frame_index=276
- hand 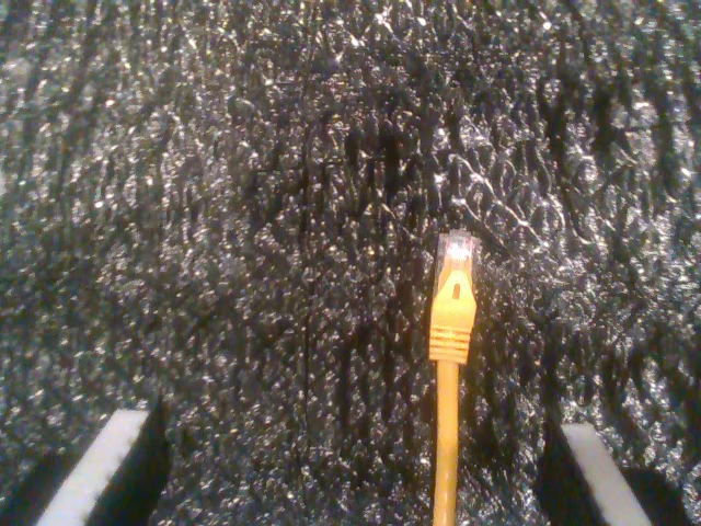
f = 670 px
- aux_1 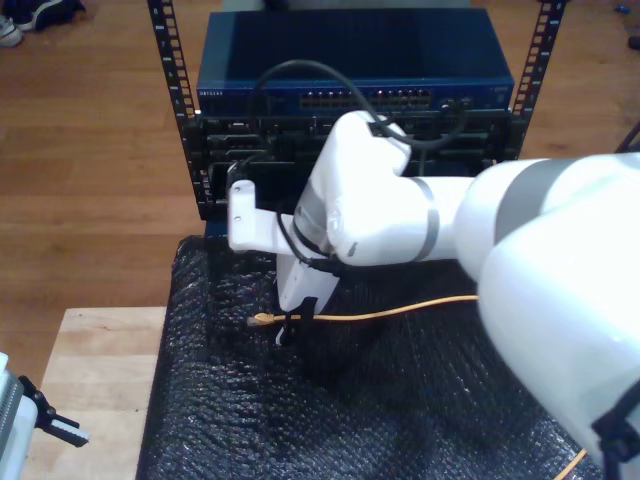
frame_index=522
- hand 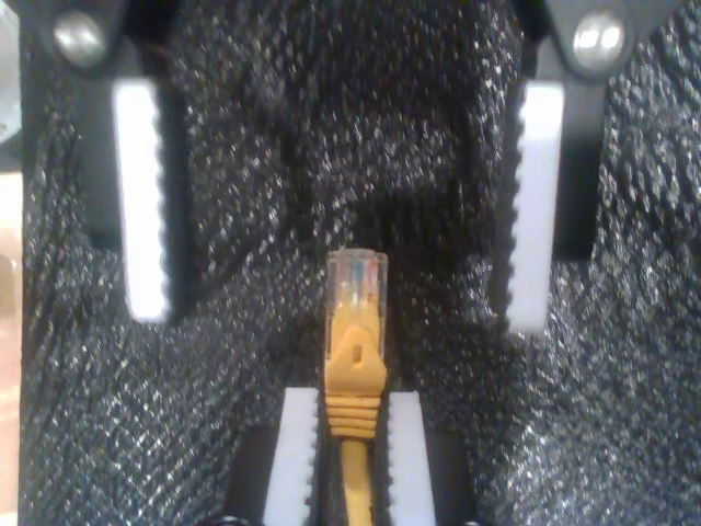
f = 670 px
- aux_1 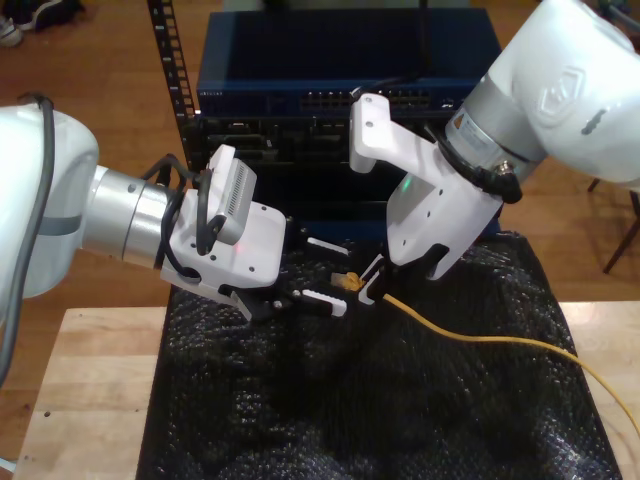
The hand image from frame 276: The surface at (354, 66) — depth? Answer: 7.7 inches
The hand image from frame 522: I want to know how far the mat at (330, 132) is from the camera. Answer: 15.0 inches
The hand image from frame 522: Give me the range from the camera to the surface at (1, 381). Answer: 16.7 inches
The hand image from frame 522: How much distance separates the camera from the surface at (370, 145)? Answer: 14.8 inches
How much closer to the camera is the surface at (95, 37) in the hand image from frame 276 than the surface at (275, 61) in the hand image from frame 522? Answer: 7.8 inches
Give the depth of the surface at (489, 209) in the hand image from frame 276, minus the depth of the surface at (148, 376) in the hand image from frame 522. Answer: -7.3 inches
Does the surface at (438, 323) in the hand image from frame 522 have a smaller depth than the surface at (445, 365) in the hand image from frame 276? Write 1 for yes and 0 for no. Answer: 0
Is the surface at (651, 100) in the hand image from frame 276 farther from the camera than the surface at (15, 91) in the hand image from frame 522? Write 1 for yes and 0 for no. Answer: 0
